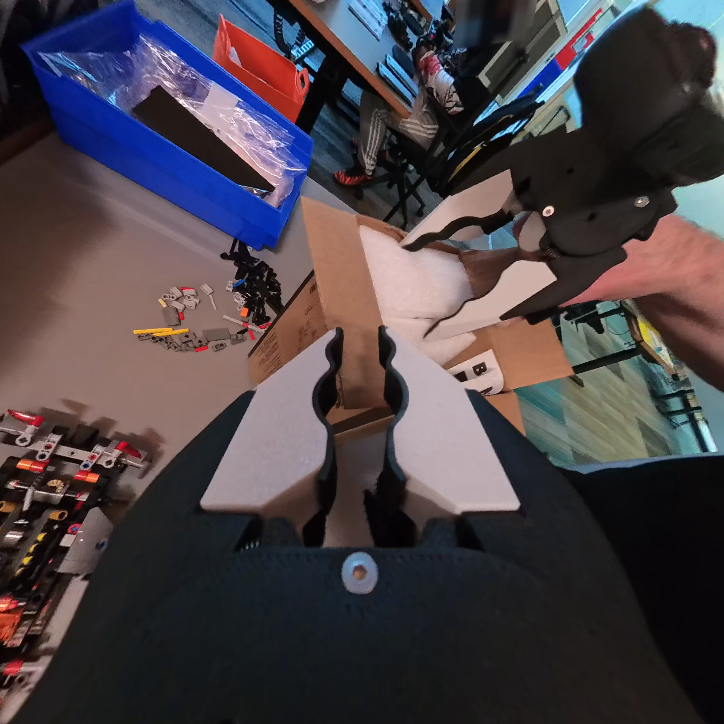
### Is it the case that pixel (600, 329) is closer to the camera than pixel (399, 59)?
No

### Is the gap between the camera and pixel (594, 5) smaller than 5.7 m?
Yes

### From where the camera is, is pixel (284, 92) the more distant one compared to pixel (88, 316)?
Yes

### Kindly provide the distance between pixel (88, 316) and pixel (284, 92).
About 2.07 m

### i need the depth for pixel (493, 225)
About 0.23 m

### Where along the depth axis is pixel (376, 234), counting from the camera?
About 0.23 m

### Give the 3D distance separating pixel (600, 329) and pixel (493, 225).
About 3.14 m

